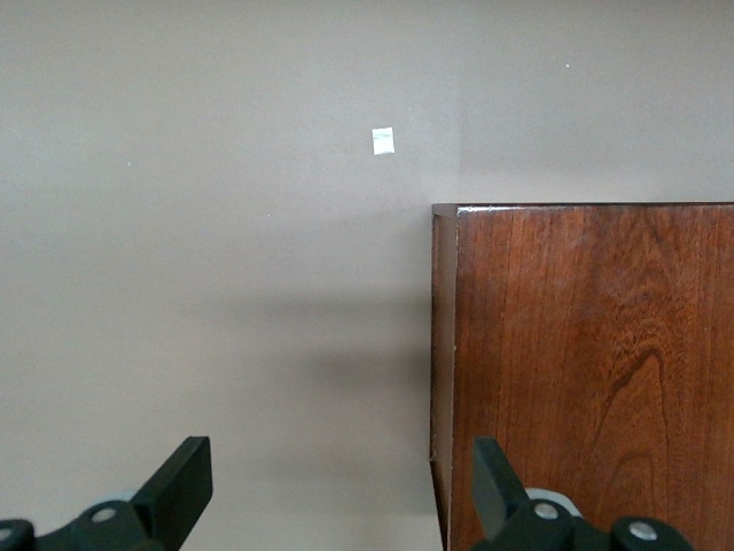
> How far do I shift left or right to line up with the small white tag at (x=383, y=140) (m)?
right by 0.025 m
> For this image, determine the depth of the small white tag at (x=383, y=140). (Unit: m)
0.528 m
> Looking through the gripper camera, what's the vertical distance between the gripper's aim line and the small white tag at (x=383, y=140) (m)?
up by 0.196 m
